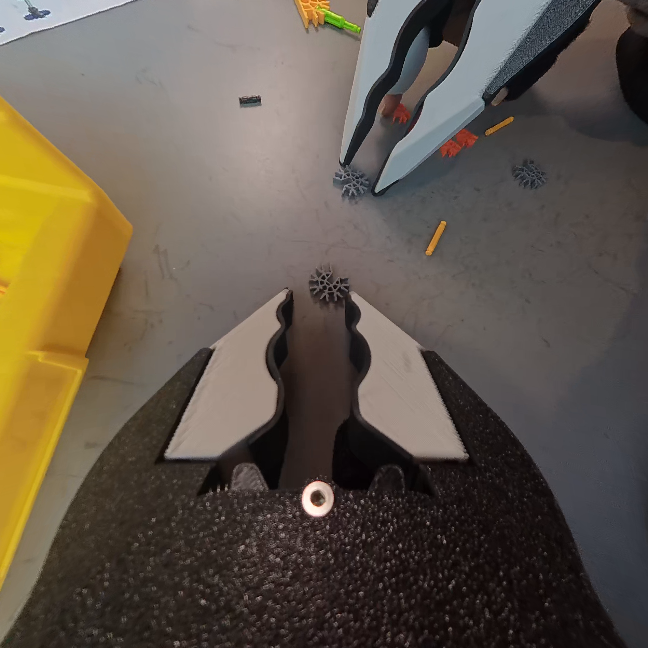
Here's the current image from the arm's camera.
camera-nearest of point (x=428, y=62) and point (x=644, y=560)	point (x=644, y=560)
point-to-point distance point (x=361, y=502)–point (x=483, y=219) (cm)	19
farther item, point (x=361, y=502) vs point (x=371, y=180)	point (x=371, y=180)
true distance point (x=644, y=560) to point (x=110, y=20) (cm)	45
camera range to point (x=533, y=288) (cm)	17
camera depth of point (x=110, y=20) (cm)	19
